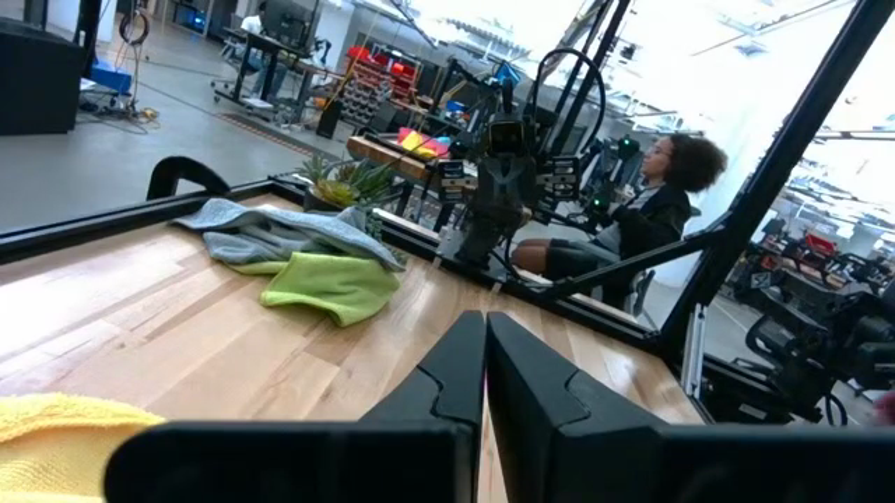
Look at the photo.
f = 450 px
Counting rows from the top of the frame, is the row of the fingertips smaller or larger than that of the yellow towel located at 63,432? smaller
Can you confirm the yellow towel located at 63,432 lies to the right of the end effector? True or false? false
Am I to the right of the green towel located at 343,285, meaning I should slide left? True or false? true
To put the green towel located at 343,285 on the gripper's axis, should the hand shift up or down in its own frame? down
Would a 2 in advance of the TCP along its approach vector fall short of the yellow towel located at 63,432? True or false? true
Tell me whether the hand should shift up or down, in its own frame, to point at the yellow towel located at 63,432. down
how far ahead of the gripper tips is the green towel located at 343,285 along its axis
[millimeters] 368 mm
